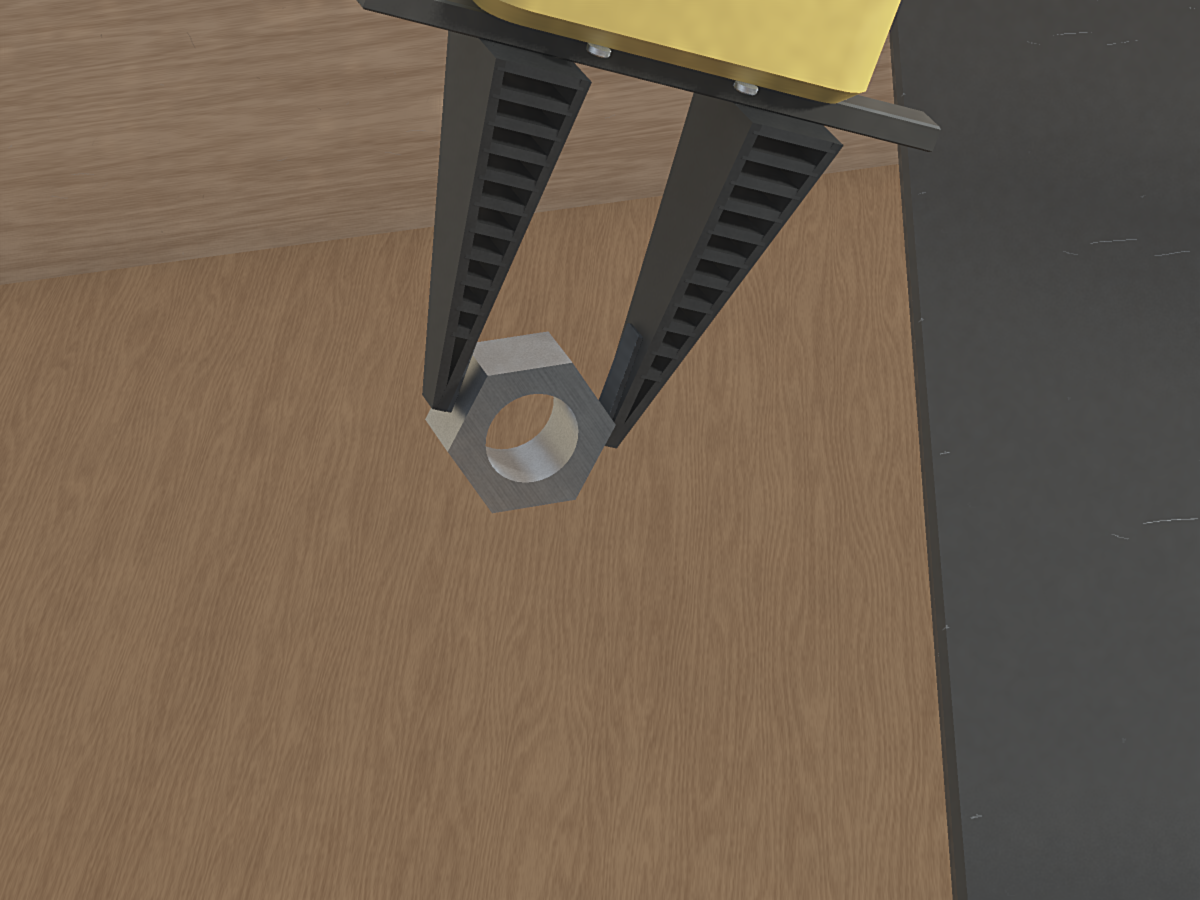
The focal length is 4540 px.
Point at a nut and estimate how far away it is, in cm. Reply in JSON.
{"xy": [543, 457], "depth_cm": 96.4}
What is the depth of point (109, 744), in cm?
257.1
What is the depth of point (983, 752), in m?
0.99
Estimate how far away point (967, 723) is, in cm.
100.1
